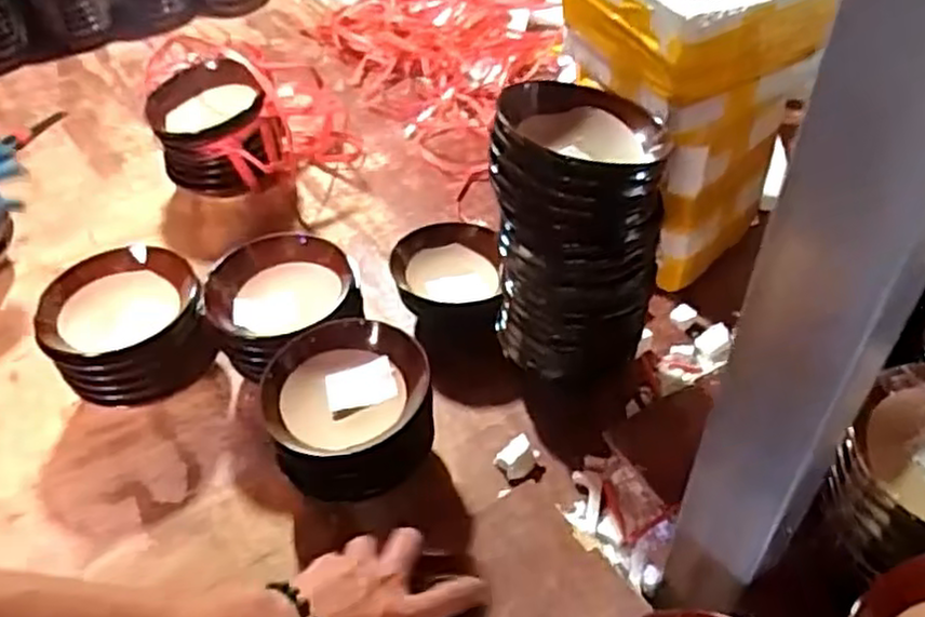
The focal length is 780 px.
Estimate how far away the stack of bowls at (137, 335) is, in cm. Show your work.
Endpoints: (34, 334), (213, 334)
Real span ≈ 20.3 cm
Apparent span = 213 − 34 = 179 px
Distance from the camera = focal length × real span / apparent span = 780 × 20.3 / 179 = 88.5 cm
